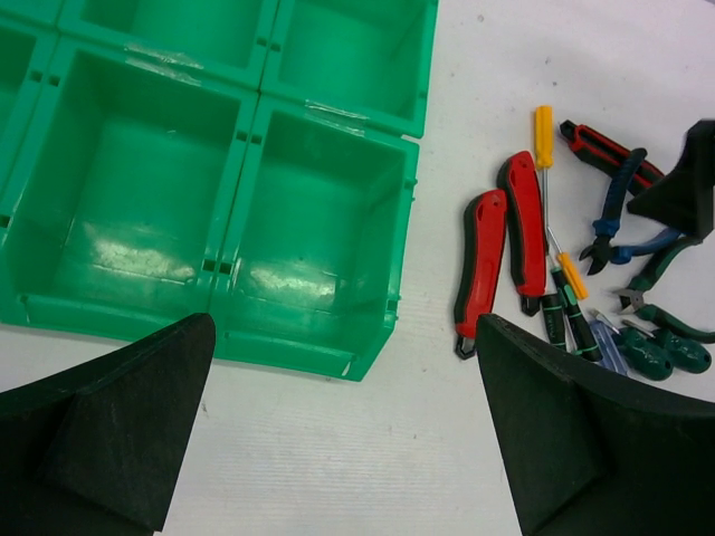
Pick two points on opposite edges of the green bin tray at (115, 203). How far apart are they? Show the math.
Actual size ≈ 17.2 cm
Opposite edges: (85, 332), (148, 71)
Size in pixels = sqrt((148 - 85)^2 + (332 - 71)^2) = 268 px
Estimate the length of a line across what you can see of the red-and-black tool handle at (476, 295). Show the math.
Actual size ≈ 15.1 cm
Opposite edges: (470, 356), (488, 192)
Size in pixels = sqrt((488 - 470)^2 + (356 - 192)^2) = 165 px
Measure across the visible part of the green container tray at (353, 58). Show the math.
Actual size ≈ 12.0 cm
Opposite edges: (270, 51), (430, 69)
Size in pixels = sqrt((430 - 270)^2 + (69 - 51)^2) = 161 px
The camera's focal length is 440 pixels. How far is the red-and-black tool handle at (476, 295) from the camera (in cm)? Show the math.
Depth = focal length * actual size / size in pixels = 440 * 15.1 / 165 = 40.3 cm
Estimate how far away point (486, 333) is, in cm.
13.9
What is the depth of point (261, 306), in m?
0.34
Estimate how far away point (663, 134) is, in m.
0.52
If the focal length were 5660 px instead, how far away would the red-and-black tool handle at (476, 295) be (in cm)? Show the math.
Depth = focal length * actual size / size in pixels = 5660 * 15.1 / 165 = 518.0 cm
